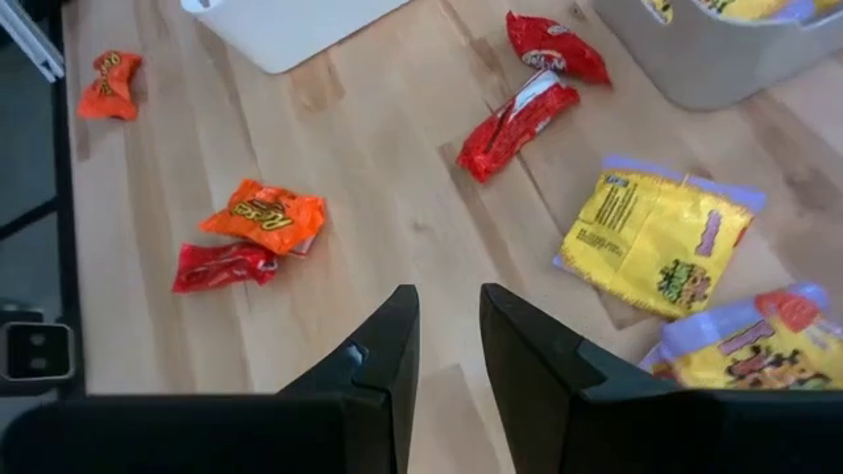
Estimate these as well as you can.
1. Does the red candy at [518, 121] have a width larger than 4 cm?
No.
2. Nearer to camera: the yellow candy at [655, 240], or the red candy at [518, 121]?
yellow candy
3. I'd like the real length of the red candy at [518, 121], please. I need it in centimeters.
7.8
